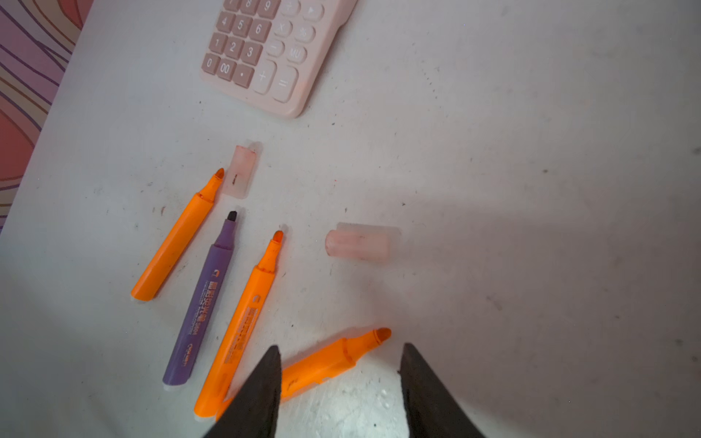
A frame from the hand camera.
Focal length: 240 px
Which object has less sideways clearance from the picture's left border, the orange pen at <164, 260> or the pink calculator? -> the orange pen
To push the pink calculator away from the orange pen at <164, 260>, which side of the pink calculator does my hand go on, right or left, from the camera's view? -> left
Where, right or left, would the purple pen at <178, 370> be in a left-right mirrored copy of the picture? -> right
